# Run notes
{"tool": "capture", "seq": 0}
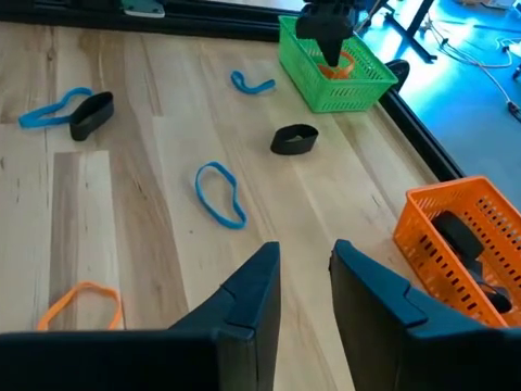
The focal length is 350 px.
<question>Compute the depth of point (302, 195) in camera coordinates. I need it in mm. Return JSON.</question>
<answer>{"result_mm": 352}</answer>
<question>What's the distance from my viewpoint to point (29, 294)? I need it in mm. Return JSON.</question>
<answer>{"result_mm": 240}</answer>
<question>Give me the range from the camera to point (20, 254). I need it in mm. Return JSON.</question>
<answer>{"result_mm": 256}</answer>
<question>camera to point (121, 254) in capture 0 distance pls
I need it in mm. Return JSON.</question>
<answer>{"result_mm": 272}</answer>
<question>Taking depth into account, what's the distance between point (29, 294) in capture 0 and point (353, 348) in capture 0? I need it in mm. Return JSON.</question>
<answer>{"result_mm": 237}</answer>
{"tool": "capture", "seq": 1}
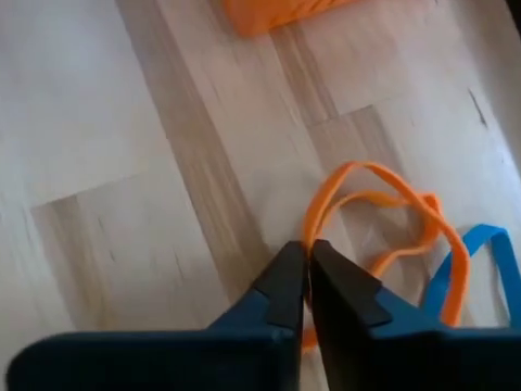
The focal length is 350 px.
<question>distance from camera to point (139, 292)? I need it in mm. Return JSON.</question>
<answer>{"result_mm": 107}</answer>
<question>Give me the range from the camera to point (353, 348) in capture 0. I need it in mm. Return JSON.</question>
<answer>{"result_mm": 82}</answer>
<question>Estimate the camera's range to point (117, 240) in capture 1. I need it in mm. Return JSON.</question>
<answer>{"result_mm": 108}</answer>
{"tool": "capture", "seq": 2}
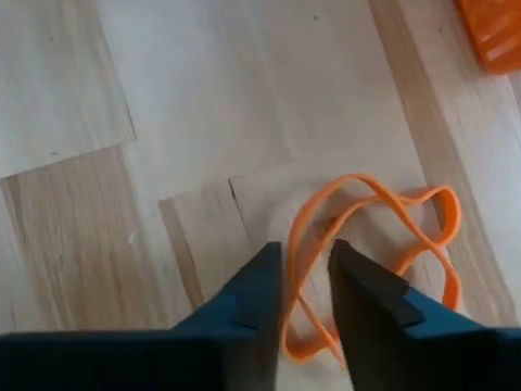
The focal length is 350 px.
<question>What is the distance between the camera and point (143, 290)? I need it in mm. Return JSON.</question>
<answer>{"result_mm": 114}</answer>
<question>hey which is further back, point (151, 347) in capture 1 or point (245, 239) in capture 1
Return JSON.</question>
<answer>{"result": "point (245, 239) in capture 1"}</answer>
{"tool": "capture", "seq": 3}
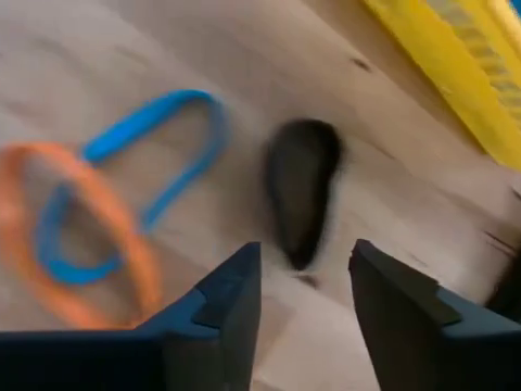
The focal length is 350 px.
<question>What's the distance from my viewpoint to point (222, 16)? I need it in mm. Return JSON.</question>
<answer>{"result_mm": 124}</answer>
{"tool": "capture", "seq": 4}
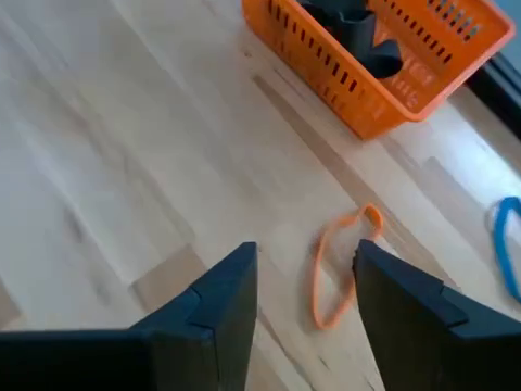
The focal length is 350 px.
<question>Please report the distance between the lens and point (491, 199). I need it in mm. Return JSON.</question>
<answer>{"result_mm": 235}</answer>
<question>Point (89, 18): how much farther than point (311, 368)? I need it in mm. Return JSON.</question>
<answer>{"result_mm": 49}</answer>
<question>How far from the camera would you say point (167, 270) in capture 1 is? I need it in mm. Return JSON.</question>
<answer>{"result_mm": 109}</answer>
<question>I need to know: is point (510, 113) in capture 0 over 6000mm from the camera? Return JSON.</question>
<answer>{"result": false}</answer>
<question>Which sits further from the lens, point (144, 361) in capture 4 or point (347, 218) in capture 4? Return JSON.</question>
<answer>{"result": "point (347, 218) in capture 4"}</answer>
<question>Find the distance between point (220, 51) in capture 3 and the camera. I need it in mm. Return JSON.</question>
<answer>{"result_mm": 126}</answer>
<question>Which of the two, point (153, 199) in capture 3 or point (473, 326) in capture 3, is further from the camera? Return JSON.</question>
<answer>{"result": "point (153, 199) in capture 3"}</answer>
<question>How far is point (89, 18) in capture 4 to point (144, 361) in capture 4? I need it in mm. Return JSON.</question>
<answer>{"result_mm": 259}</answer>
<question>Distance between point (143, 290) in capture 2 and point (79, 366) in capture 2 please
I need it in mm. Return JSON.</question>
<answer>{"result_mm": 82}</answer>
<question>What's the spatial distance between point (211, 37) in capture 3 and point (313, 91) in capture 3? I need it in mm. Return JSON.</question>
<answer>{"result_mm": 42}</answer>
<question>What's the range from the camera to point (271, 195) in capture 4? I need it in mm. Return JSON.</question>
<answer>{"result_mm": 213}</answer>
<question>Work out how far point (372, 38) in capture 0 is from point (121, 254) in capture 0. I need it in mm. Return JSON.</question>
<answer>{"result_mm": 2940}</answer>
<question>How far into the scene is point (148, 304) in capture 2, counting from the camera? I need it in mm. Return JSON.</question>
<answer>{"result_mm": 114}</answer>
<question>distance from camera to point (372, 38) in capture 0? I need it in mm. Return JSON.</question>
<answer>{"result_mm": 2726}</answer>
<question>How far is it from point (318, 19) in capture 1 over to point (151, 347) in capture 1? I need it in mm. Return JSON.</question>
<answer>{"result_mm": 121}</answer>
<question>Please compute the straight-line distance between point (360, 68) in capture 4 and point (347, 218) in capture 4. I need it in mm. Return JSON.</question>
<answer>{"result_mm": 87}</answer>
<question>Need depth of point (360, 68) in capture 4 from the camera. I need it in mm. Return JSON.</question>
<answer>{"result_mm": 181}</answer>
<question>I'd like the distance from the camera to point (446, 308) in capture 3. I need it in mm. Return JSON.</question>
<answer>{"result_mm": 63}</answer>
